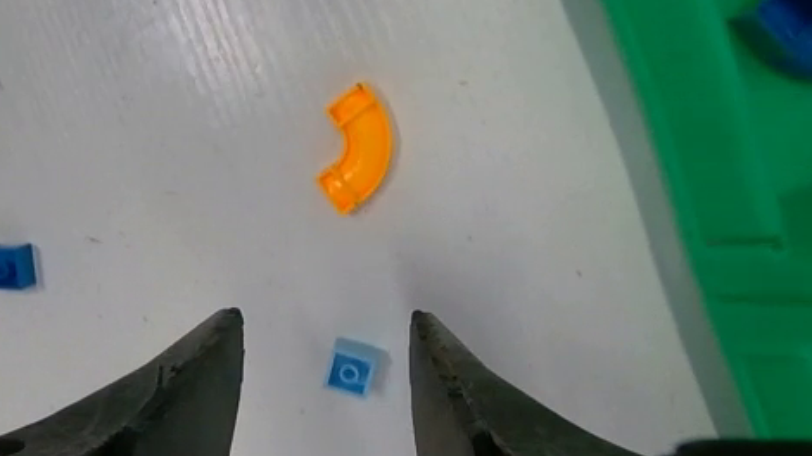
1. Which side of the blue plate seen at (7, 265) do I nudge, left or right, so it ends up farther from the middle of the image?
Right
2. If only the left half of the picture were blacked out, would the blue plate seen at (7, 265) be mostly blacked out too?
Yes
